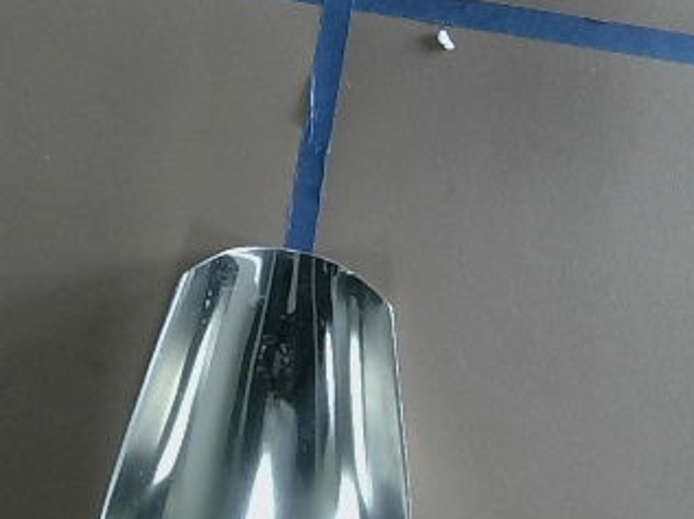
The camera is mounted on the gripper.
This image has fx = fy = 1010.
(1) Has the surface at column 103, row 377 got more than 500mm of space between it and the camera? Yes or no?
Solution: No
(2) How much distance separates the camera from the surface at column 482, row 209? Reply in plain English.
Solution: Seen from the camera, the surface at column 482, row 209 lies at a depth of 354mm.
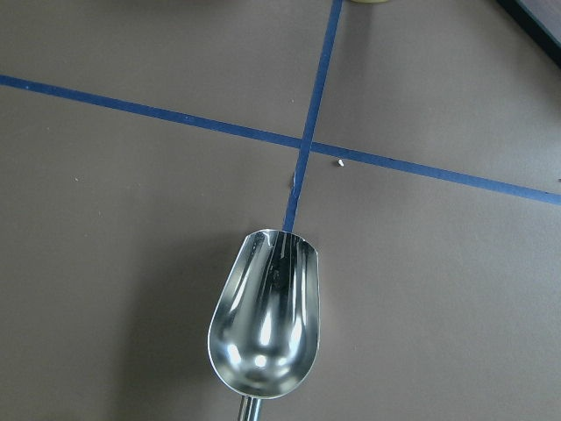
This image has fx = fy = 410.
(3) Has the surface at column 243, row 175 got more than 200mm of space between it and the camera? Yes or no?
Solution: Yes
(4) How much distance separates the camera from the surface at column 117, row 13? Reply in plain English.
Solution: Seen from the camera, the surface at column 117, row 13 lies at a depth of 417mm.
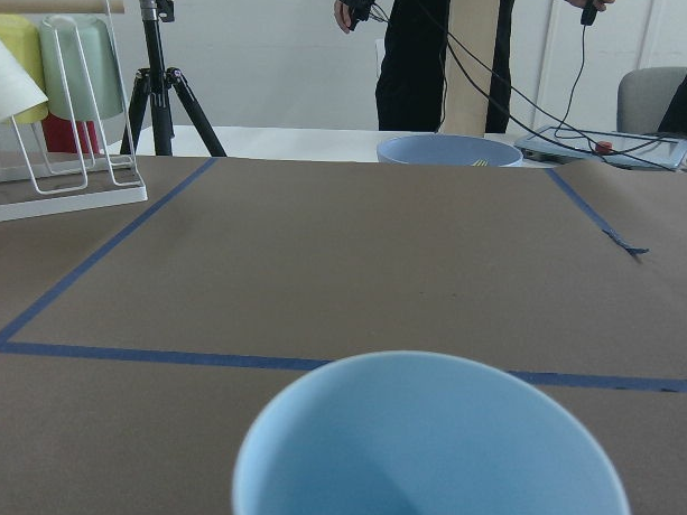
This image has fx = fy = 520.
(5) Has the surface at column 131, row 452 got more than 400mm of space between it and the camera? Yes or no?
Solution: No
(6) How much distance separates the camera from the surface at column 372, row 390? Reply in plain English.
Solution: Seen from the camera, the surface at column 372, row 390 lies at a depth of 139mm.
